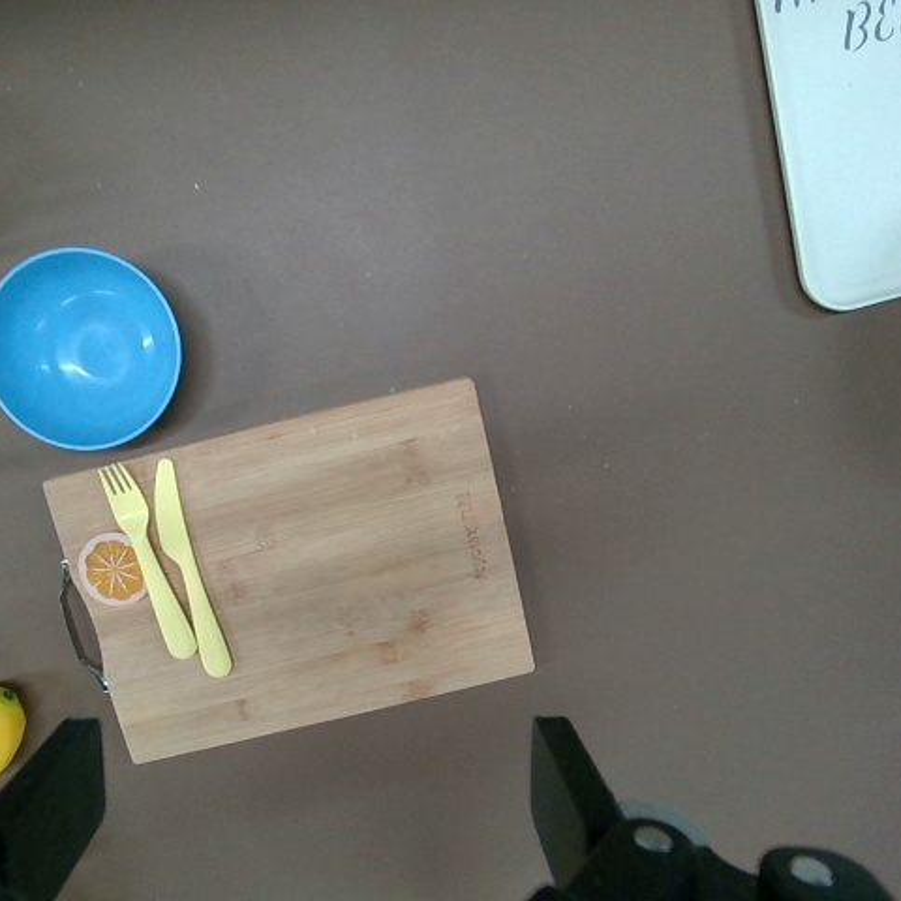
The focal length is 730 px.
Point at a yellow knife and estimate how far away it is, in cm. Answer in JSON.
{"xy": [167, 507], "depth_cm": 53.6}
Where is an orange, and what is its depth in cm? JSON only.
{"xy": [109, 571], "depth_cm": 54.3}
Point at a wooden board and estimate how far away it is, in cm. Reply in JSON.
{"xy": [348, 524], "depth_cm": 54.5}
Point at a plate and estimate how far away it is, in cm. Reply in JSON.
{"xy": [81, 348], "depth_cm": 51.9}
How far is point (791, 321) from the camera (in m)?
0.542
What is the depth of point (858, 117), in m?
0.518
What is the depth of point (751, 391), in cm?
54.9
